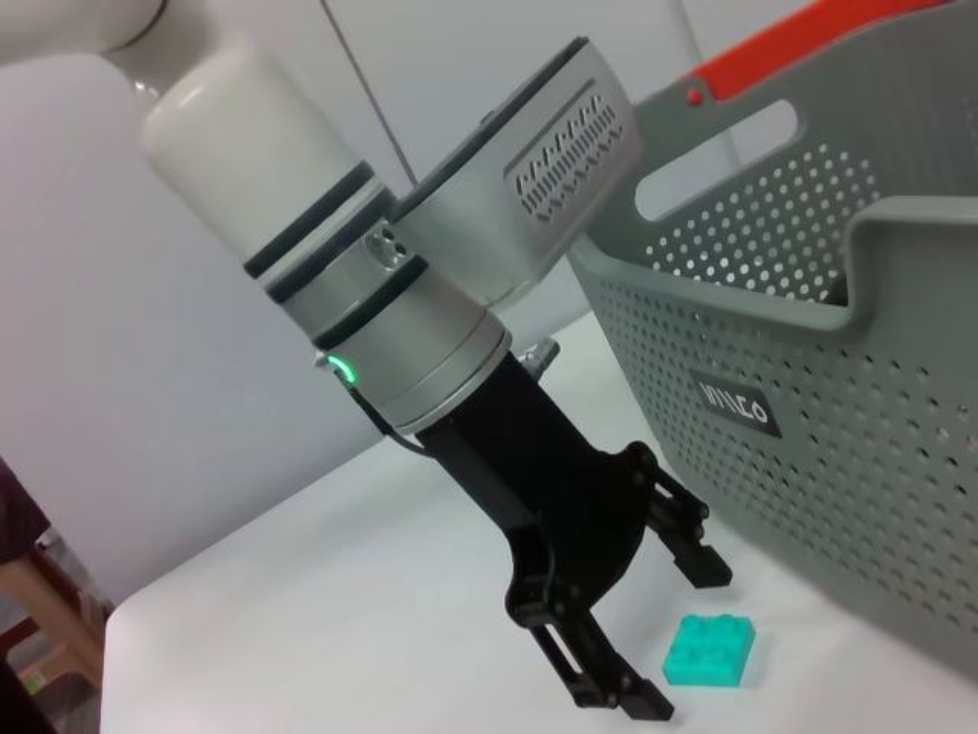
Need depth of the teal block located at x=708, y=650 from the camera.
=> 0.382 metres
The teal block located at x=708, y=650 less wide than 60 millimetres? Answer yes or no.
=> yes
